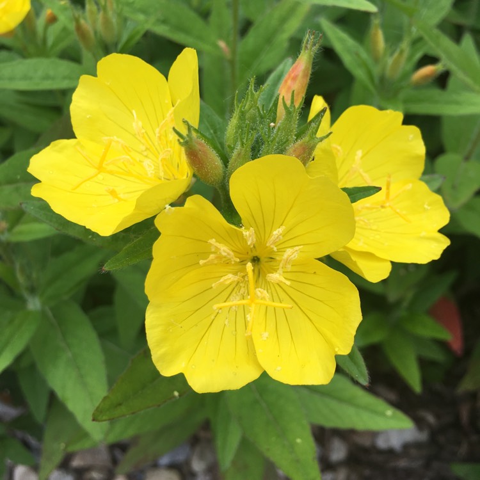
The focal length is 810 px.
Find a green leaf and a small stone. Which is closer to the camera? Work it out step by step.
Green leaf: pixel (72, 362), depth ≈ 20.6 cm
Small stone: pixel (399, 438), depth ≈ 28.6 cm
Depths: 20.6 < 28.6
Answer: green leaf
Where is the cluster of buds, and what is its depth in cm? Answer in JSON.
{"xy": [260, 127], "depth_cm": 15.9}
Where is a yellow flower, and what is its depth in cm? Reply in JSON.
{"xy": [253, 281], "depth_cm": 15.3}
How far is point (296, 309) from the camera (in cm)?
16.2
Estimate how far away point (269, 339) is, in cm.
15.9
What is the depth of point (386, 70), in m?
0.216
